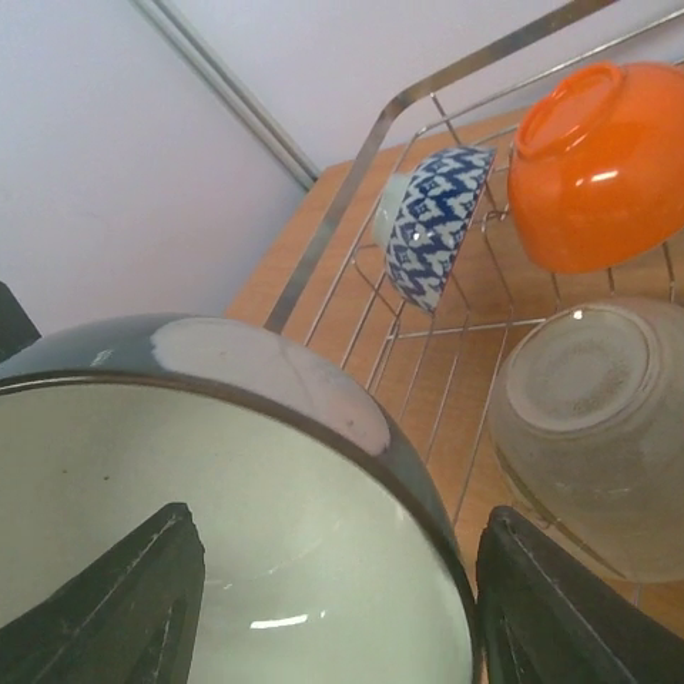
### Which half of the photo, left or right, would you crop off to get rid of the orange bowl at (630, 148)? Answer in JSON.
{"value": "right"}

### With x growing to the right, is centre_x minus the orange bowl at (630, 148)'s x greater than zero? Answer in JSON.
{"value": "no"}

